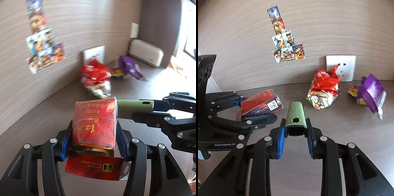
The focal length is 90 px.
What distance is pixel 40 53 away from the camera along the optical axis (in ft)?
0.467

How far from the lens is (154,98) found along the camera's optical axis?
24.1cm

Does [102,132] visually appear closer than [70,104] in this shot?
Yes

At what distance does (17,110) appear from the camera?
0.508 ft

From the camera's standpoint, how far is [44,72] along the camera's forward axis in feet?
0.570

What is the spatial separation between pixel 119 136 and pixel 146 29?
558mm

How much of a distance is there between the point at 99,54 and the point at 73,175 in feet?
1.027

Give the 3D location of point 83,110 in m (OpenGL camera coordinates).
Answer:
(-0.016, -0.014, -0.098)

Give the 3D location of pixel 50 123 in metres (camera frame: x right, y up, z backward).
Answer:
(-0.100, -0.053, -0.174)

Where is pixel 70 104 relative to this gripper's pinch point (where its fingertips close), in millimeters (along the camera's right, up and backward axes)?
(-57, 24, -82)

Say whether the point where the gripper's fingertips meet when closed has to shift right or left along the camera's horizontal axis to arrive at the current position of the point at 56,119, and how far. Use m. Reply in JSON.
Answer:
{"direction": "left", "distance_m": 0.082}

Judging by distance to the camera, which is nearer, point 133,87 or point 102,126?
point 102,126

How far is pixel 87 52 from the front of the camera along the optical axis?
0.229 metres

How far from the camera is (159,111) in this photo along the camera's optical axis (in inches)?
4.84

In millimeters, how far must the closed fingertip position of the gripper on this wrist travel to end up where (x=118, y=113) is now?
41

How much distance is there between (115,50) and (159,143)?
351mm

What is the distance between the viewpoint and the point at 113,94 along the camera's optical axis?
240 millimetres

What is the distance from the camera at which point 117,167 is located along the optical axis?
0.224ft

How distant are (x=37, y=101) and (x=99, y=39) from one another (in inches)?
9.80

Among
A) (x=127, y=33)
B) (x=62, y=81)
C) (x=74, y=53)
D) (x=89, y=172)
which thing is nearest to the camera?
(x=89, y=172)

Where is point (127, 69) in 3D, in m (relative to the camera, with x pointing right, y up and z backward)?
(0.080, 0.075, -0.231)

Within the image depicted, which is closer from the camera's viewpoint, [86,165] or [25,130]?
[86,165]

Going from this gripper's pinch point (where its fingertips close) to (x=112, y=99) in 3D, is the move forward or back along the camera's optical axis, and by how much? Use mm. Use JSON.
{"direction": "back", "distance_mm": 23}

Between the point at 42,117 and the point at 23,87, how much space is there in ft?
0.262

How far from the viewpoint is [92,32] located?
8.18 inches

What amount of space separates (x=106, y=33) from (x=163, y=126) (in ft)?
0.965

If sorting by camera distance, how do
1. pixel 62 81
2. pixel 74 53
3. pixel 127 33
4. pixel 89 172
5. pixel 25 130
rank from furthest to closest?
pixel 127 33 > pixel 62 81 > pixel 74 53 > pixel 25 130 > pixel 89 172
